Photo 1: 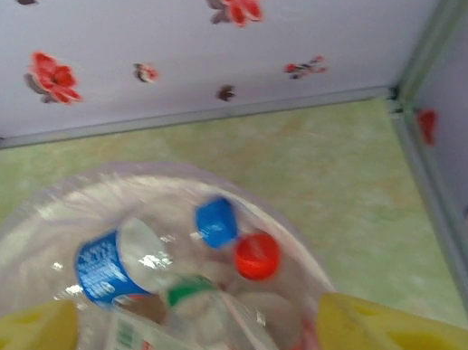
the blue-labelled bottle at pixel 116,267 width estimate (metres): 0.060
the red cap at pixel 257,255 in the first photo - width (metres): 0.029
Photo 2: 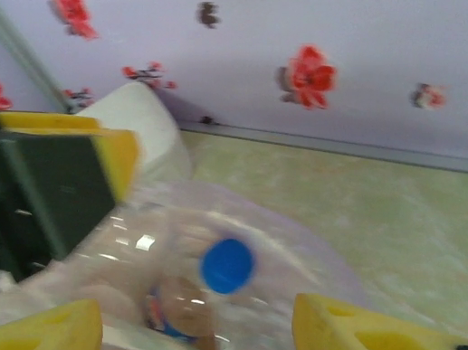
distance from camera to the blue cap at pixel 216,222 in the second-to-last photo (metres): 0.228
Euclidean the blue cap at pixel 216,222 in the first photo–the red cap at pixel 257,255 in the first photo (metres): 0.033
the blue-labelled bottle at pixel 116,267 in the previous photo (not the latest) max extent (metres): 0.119
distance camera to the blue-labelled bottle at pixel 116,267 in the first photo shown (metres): 0.236
